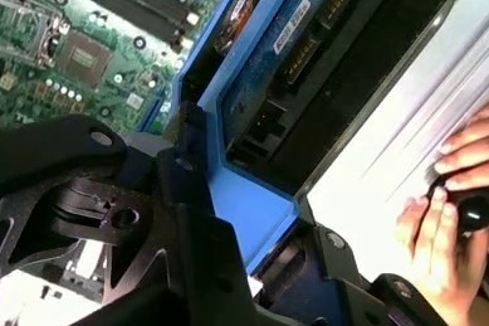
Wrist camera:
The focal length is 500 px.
For my lab report, what is the width of the processor chip seen at (x=83, y=59)?
(A) 4.9 in
(B) 1.6 in
(C) 2.8 in
(D) 0.9 in
B
Report the depth value at the processor chip seen at (x=83, y=59).
(A) 8.6 in
(B) 17.5 in
(C) 35.7 in
(D) 72.8 in
B
